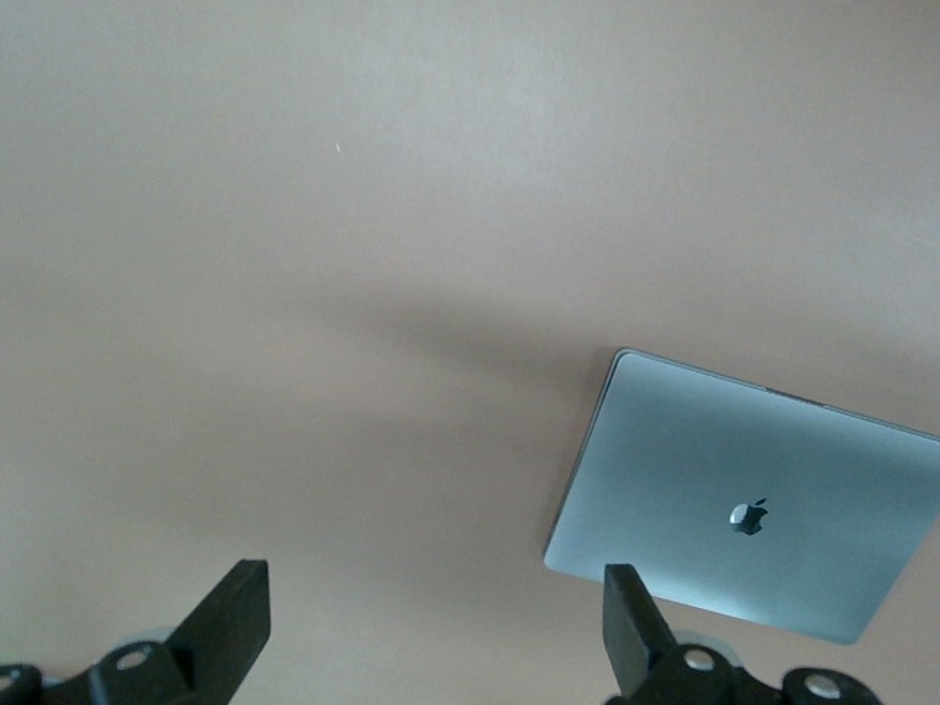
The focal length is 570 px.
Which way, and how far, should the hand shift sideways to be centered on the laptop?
10.2 inches right.

